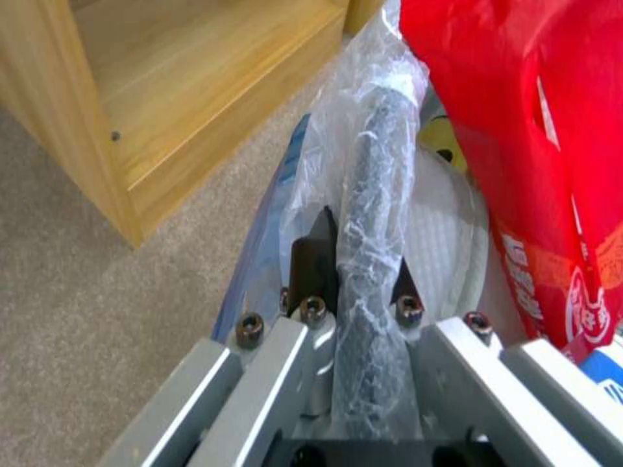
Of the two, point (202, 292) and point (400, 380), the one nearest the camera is point (400, 380).
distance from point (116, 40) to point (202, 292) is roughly 34.4cm
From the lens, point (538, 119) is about 10.2cm away.
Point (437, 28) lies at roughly 10.0cm from the camera.
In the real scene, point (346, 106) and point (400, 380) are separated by 6.9cm, point to point.
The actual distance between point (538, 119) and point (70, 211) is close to 56.8cm.
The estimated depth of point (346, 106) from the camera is 11.0cm.
